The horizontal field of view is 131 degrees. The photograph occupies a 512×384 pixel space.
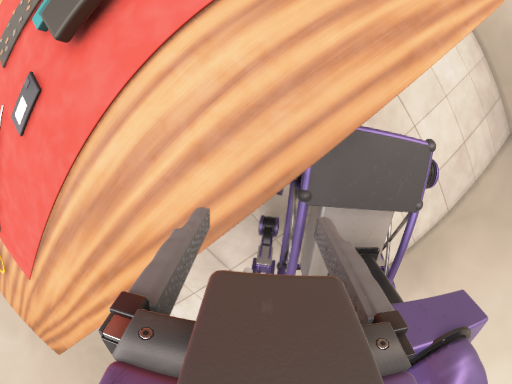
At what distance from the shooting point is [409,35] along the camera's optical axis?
0.203 m

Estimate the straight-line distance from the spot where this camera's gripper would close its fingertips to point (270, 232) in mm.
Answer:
607

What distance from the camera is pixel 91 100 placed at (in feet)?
0.773

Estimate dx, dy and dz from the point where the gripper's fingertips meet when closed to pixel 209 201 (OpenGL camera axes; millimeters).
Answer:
(-65, 11, -117)

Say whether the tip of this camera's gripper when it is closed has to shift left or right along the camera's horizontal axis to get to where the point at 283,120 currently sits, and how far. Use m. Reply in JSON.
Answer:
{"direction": "right", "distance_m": 0.027}

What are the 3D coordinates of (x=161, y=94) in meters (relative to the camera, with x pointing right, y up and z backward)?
(-0.117, 0.121, -0.242)

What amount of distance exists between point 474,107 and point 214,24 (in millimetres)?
1593

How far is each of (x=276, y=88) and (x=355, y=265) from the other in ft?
0.689

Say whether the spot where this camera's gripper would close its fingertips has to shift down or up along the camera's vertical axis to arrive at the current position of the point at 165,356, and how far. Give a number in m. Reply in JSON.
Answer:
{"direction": "down", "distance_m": 0.018}

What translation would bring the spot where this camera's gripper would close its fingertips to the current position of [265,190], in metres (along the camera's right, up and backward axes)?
(0.006, 0.025, -0.110)

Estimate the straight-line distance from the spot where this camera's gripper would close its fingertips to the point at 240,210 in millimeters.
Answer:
122

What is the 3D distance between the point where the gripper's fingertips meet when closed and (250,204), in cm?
11.7

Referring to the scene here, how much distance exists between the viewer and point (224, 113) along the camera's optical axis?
0.818 feet

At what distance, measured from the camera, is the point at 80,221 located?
303mm

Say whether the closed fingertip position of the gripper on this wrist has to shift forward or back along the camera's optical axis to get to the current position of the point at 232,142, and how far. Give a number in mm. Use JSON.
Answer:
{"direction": "forward", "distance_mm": 93}

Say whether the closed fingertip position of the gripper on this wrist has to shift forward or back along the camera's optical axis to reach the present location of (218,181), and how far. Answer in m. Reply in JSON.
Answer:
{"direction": "forward", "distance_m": 0.108}

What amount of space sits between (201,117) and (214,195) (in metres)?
0.099

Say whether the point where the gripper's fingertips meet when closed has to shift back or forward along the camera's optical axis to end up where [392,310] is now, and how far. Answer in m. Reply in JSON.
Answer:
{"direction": "back", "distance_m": 0.096}

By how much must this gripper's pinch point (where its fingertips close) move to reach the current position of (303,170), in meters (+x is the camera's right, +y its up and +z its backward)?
(0.053, 0.050, -0.101)

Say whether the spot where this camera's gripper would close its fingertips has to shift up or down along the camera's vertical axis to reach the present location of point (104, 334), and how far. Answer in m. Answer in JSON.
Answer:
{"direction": "down", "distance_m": 0.023}
